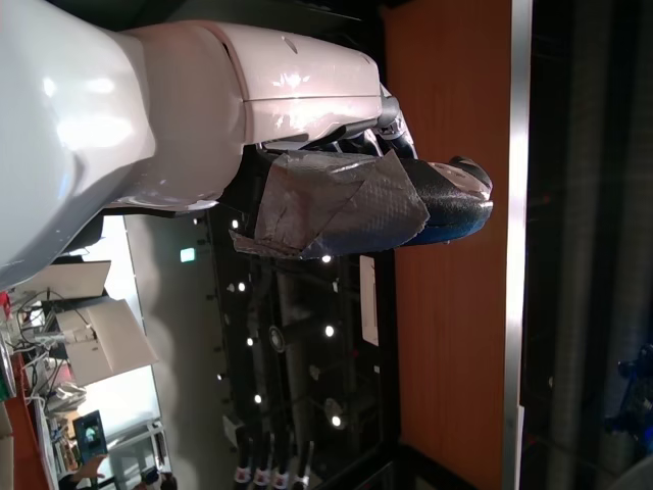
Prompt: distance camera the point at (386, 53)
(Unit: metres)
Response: Approximately 0.748 m.

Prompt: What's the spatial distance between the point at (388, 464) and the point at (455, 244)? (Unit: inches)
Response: Approximately 19.8 in.

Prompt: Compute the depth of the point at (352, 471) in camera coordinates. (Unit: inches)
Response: Approximately 32.9 in.

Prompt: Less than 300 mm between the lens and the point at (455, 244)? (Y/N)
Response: N.

